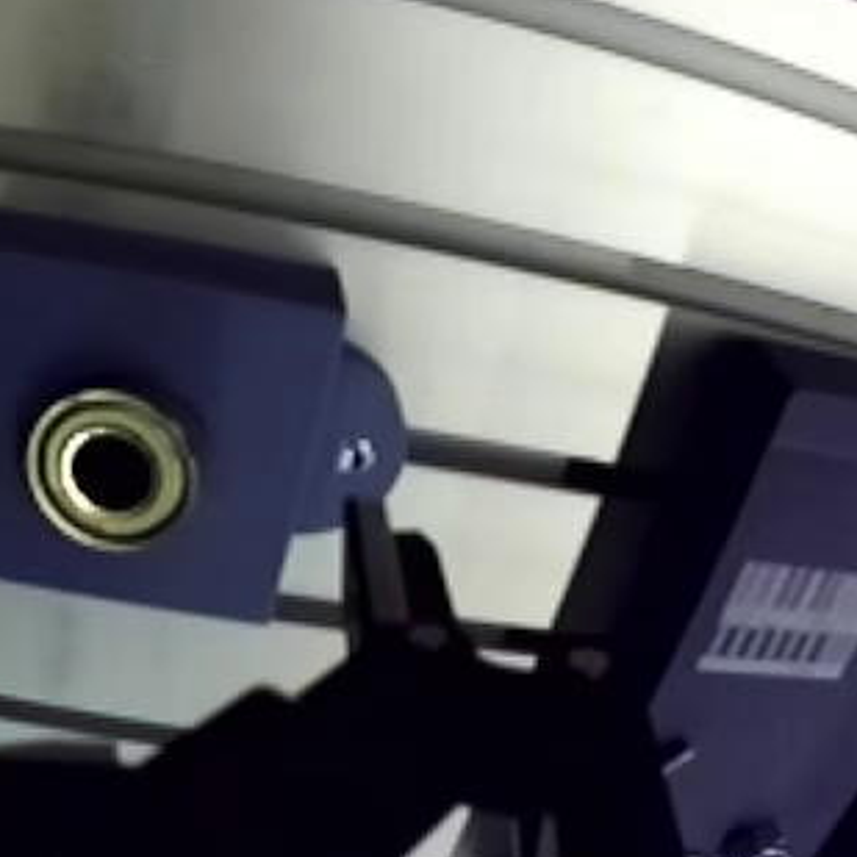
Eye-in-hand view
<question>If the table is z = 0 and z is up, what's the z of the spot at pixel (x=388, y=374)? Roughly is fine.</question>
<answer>Around 0 centimetres.</answer>
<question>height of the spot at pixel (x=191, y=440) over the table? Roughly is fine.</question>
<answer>Around 3 centimetres.</answer>
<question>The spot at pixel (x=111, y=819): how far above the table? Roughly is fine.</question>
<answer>Around 15 centimetres.</answer>
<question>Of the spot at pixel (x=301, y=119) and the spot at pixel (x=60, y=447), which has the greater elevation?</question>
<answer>The spot at pixel (x=60, y=447).</answer>
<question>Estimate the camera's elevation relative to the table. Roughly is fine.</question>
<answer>Around 21 centimetres.</answer>
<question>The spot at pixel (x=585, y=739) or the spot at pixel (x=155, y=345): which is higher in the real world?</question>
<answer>The spot at pixel (x=585, y=739).</answer>
